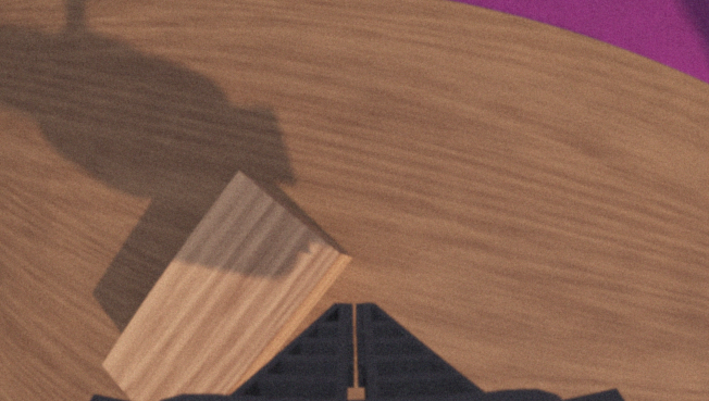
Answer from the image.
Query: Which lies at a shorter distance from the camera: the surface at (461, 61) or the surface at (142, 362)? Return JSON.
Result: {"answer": "surface at (142, 362)"}
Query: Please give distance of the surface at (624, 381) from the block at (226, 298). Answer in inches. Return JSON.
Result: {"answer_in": 6.4}
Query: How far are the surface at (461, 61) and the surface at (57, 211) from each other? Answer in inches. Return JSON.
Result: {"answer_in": 8.8}
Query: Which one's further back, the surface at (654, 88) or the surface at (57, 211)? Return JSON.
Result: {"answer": "surface at (57, 211)"}
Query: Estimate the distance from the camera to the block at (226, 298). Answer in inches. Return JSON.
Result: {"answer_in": 5.4}
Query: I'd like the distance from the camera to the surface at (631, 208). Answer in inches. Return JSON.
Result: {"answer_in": 5.8}
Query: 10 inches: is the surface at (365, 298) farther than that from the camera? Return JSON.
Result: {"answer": false}
